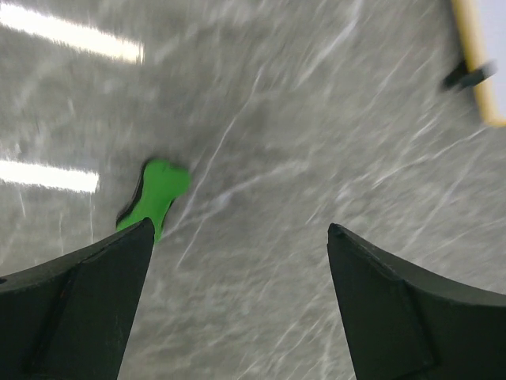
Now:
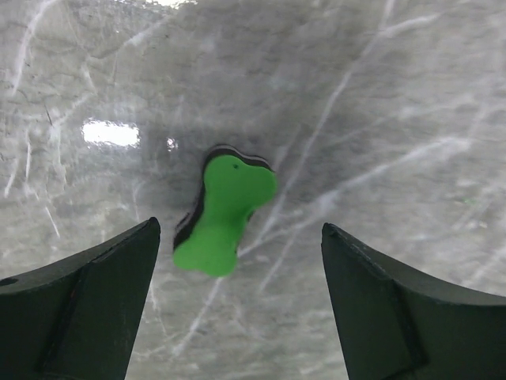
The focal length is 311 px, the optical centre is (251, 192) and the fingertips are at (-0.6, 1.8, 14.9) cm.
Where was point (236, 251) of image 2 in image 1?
[160, 233]
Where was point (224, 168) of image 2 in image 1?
[156, 172]
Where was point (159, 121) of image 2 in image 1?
[115, 139]
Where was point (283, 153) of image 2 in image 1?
[195, 165]
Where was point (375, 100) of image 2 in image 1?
[251, 136]
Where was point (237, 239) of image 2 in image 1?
[162, 224]
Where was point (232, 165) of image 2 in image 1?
[161, 170]
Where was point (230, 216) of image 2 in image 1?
[158, 207]
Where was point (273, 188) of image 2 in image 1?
[188, 188]
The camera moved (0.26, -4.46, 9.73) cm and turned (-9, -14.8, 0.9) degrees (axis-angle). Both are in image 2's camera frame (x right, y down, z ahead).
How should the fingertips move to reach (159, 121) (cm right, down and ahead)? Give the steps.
Match in image 1: (115, 139)
Lens distortion: small
Without the rotation = (115, 139) rotated by (9, 14.8, -0.9) degrees = (198, 94)
Parallax in x = 198 − 159 = 39 px
Pixels from centre = 198 − 251 = -53 px
Depth = (focal length × move right − pixels from centre × move ahead) ÷ parallax = (311 × 0.26 − (-53) × 9.73) ÷ 39 = (80.86 − (-515.69)) ÷ 39 = 596.55 ÷ 39 = 15.3 cm
Right of the camera = (x − centre x) × depth ÷ focal length = (159 − 251) × 15.3 ÷ 311 = -4.5 cm
Down from the camera = (y − centre y) × depth ÷ focal length = (121 − 192) × 15.3 ÷ 311 = -3.5 cm
Offset = (right, down, depth) − fingertips = (-4.5, -3.5, 15.3) − (-0.6, 1.8, 14.9) = (-3.9, -5.3, 0.4) cm
If I closed now, would that point be between the fingertips? no
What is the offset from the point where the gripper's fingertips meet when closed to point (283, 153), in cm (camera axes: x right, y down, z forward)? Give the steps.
Match in image 1: (195, 165)
Lens distortion: small
Without the rotation = (195, 165) rotated by (9, 14.8, -0.9) degrees = (275, 115)
Parallax in y = 115 − 153 = -38 px
Pixels from centre = 115 − 192 = -77 px
Depth = (focal length × move down − pixels from centre × move ahead) ÷ parallax = (311 × (-4.46) − (-77) × 9.73) ÷ (-38) = (-1387.06 − (-749.21)) ÷ (-38) = -637.85 ÷ (-38) = 16.8 cm
Right of the camera = (x − centre x) × depth ÷ focal length = (283 − 251) × 16.8 ÷ 311 = 1.7 cm
Down from the camera = (y − centre y) × depth ÷ focal length = (153 − 192) × 16.8 ÷ 311 = -2.1 cm
Offset = (right, down, depth) − fingertips = (1.7, -2.1, 16.8) − (-0.6, 1.8, 14.9) = (2.3, -3.9, 1.9) cm
If I closed now, would that point be between the fingertips? no
